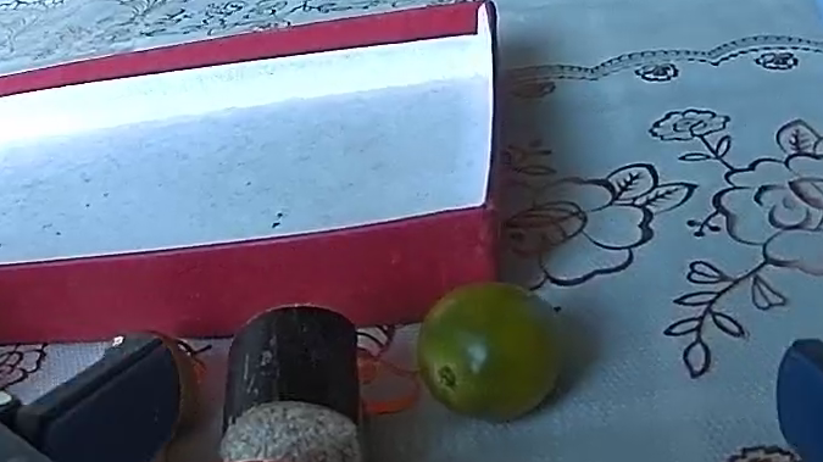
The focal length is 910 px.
required jaw opening for the green fruit (cm)	3
